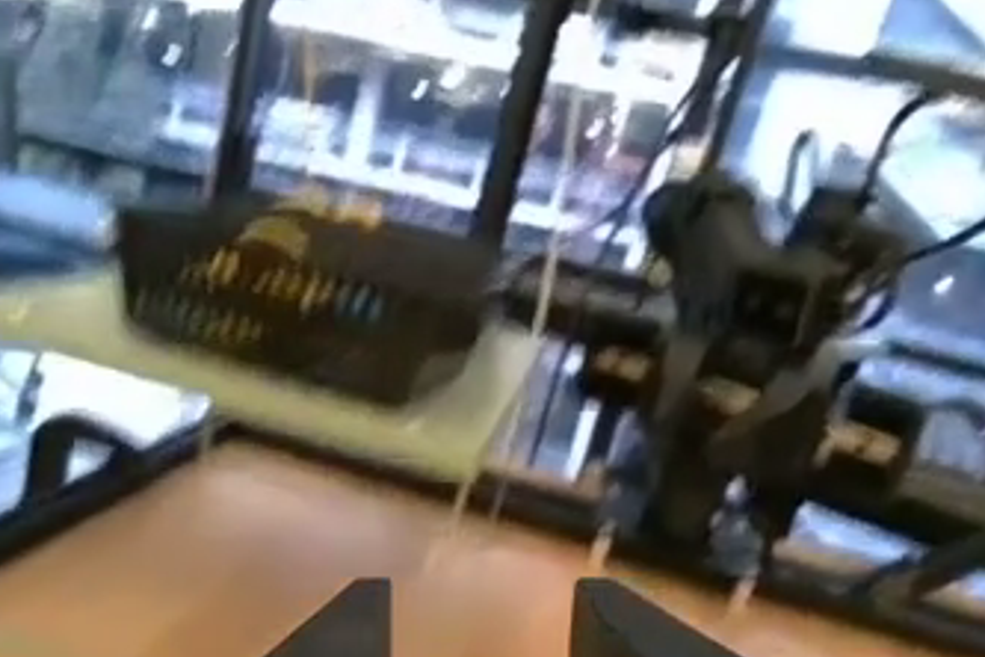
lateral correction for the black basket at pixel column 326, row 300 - Left by 1.4 inches.
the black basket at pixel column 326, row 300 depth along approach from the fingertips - 10.7 inches.
